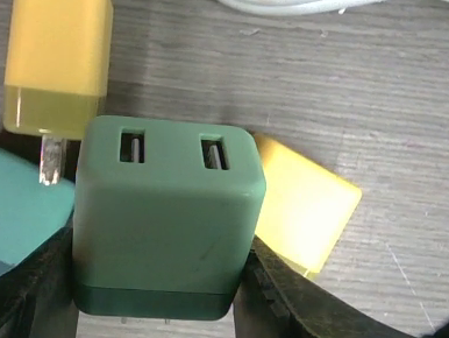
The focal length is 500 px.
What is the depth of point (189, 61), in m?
0.179
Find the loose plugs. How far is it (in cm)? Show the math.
Position in the image: (58, 51)
Opposite edges: (4, 74), (106, 85)
Apparent size = sqrt((106 - 4)**2 + (85 - 74)**2) = 103 px
Physical size ~ 2.8 cm
Distance from the camera = focal length * physical size / apparent size = 500 * 2.8 / 103 = 13.6 cm
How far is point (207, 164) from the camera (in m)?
0.110
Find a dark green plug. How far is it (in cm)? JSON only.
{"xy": [169, 204], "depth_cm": 10.2}
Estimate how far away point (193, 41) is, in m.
0.178
